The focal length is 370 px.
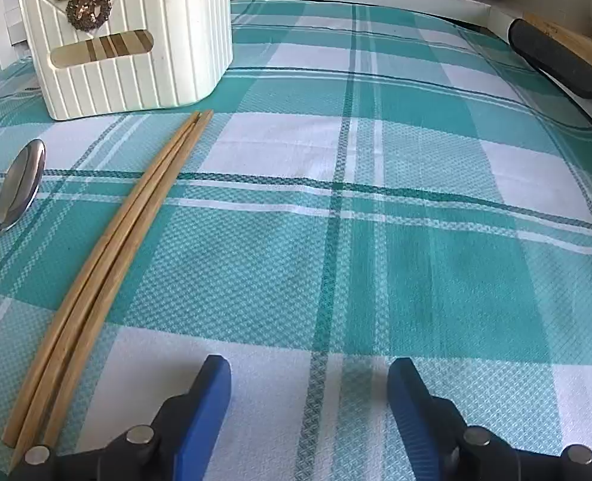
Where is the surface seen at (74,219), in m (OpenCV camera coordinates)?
(-0.119, -0.013, 0.172)

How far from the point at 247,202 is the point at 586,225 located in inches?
8.02

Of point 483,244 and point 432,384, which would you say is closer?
point 432,384

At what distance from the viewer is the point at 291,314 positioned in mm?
136

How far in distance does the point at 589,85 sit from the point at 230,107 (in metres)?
0.347

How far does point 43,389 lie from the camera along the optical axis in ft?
0.340

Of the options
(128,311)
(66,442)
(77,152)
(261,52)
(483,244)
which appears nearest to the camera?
(66,442)

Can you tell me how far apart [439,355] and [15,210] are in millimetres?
230

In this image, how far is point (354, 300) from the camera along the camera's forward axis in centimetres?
14.0

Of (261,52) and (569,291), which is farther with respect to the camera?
(261,52)

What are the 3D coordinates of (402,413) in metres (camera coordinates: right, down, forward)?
(0.031, 0.050, 0.094)

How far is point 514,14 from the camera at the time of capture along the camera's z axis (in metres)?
0.458

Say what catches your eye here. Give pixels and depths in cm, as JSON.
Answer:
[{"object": "holder", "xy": [129, 39], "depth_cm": 21.1}, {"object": "spoon", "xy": [21, 186], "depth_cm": 17.2}]

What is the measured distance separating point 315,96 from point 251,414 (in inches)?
8.98

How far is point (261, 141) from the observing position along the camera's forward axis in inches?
8.59

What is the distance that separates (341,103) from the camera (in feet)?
0.841

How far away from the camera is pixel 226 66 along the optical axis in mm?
297

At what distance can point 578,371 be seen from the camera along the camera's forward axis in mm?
113
